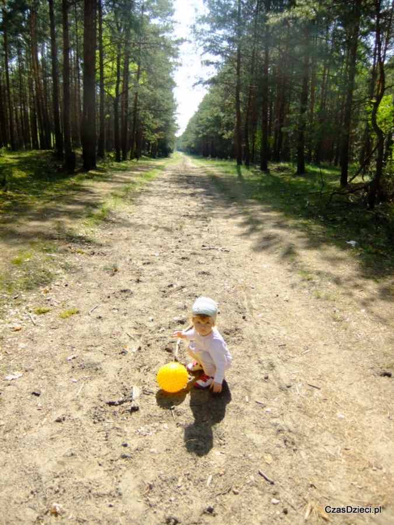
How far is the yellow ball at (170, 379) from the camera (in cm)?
317.4
